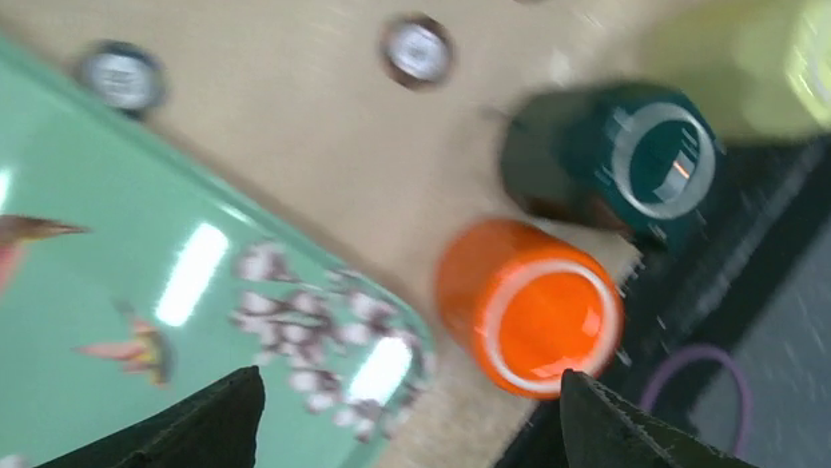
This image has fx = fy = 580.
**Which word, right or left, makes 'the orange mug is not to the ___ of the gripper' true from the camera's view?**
left

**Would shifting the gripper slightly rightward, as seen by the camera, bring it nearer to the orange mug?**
yes

